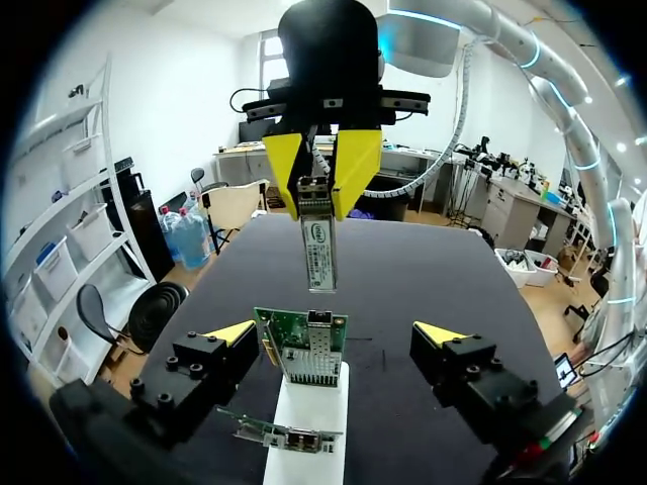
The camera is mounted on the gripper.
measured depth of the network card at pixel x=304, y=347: 15.8 centimeters
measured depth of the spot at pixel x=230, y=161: 258.1 centimeters
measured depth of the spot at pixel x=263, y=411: 18.1 centimeters
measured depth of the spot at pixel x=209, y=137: 210.4 centimeters
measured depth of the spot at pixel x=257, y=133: 259.1 centimeters
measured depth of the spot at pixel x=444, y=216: 248.5 centimeters
